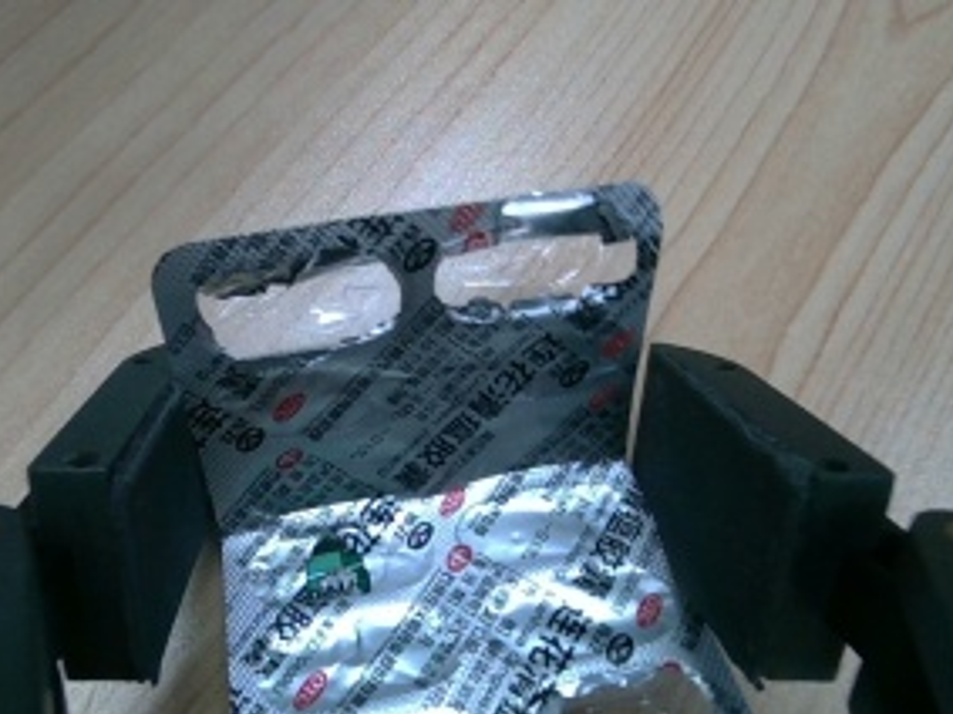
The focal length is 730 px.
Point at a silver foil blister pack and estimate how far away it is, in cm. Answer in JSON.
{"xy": [473, 665], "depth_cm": 8.2}
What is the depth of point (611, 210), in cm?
7.9
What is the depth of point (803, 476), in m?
0.067
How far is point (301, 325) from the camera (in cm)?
8.0
